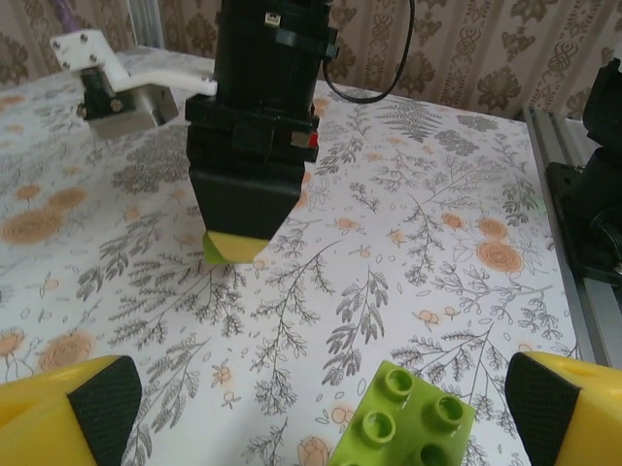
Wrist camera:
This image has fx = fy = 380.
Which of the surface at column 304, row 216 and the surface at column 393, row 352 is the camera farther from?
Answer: the surface at column 304, row 216
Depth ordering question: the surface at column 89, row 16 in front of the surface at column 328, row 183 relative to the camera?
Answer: nope
